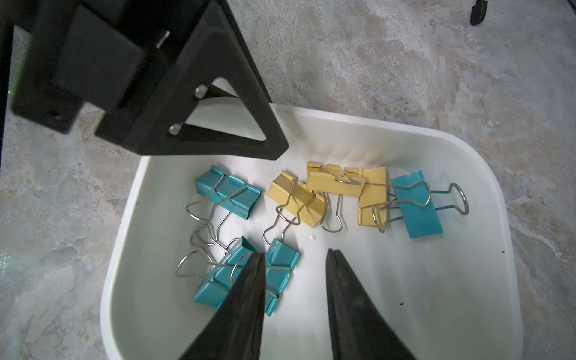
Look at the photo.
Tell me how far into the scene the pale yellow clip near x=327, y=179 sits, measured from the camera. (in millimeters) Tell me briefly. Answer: The distance between the lens and the pale yellow clip near x=327, y=179 is 179mm.
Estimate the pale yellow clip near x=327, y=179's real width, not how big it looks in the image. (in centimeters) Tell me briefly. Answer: The real-world width of the pale yellow clip near x=327, y=179 is close to 2.5cm.
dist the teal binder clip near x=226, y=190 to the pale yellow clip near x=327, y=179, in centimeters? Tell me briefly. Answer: Straight-line distance, the teal binder clip near x=226, y=190 to the pale yellow clip near x=327, y=179: 8.9cm.
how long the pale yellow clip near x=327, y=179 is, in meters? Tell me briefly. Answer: At full length, the pale yellow clip near x=327, y=179 measures close to 0.052m.
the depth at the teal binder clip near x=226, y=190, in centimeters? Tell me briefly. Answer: The estimated depth of the teal binder clip near x=226, y=190 from the camera is 18.0cm.
